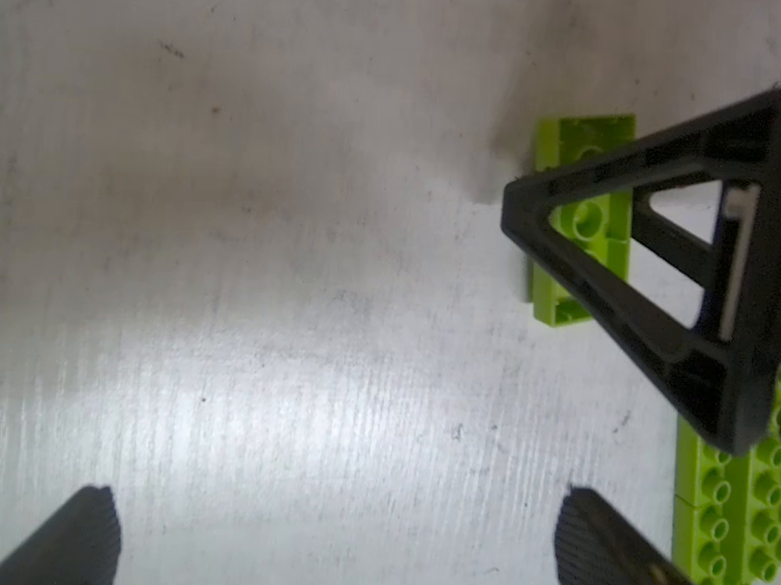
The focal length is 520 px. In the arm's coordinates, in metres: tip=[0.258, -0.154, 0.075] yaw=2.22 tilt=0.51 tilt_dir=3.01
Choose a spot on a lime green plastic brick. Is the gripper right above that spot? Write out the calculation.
Lime green plastic brick: pixel (593, 222)
Going straight down, the gripper lands at: (259, 379)
Error right in the picture: about 0.101 m
Error up in the picture: about 0.041 m
Picture right, in the arm's axes = (cos(yaw), sin(yaw)) = (cos(2.22), sin(2.22)) = (-0.605, 0.797)
Picture up, in the arm's axes = (-sin(yaw), cos(yaw)) = (-0.797, -0.605)
Move = error right * picture right + error up * picture up = 0.101 * (-0.605, 0.797) + 0.041 * (-0.797, -0.605) = (-0.094, 0.056) m
Goal = tip + move = (0.258, -0.154) + (-0.094, 0.056) = (0.164, -0.098) m
Length of the move = sqrt((-0.094)^2 + 0.056^2) = 0.109 m
Lined up (within 0.02 m)? 0.109 >= 0.02, so no
